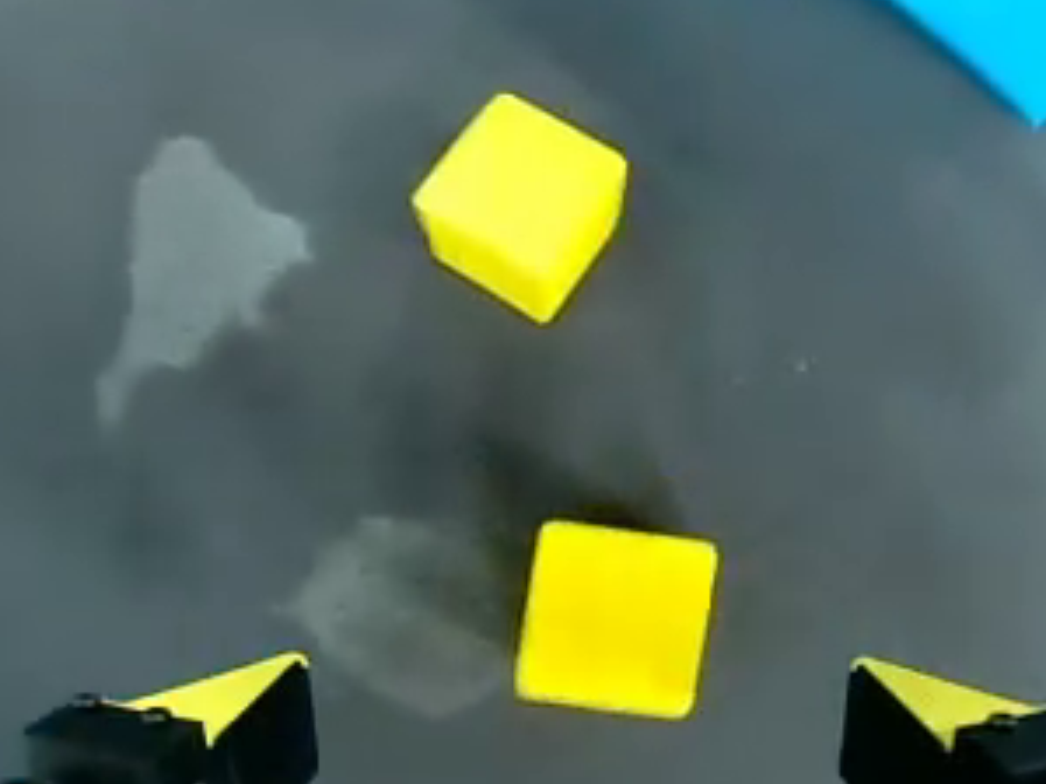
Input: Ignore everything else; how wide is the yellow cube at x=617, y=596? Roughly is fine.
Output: 3 centimetres
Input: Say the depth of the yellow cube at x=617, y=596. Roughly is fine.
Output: 12 centimetres
